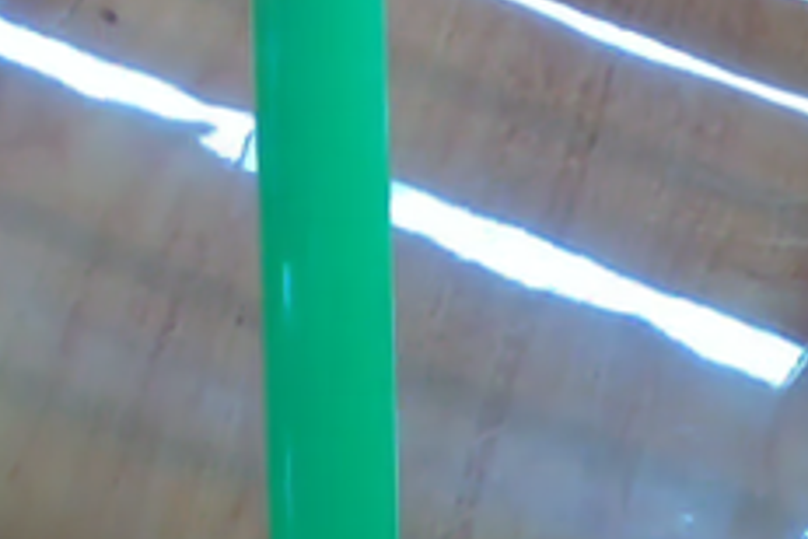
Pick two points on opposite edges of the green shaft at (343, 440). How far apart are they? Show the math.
Real size: about 1.1 cm
Edges: (268, 443), (394, 439)
Apparent size = sqrt((394 - 268)^2 + (443 - 439)^2) = 126 px
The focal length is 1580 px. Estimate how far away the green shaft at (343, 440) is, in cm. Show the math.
Distance from the camera = focal length * real size / apparent size = 1580 * 1.1 / 126 = 13.8 cm
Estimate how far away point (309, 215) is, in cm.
14.0
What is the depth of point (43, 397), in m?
0.352
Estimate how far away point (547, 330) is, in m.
0.369
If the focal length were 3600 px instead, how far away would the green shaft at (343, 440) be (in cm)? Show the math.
Distance from the camera = focal length * real size / apparent size = 3600 * 1.1 / 126 = 31.4 cm
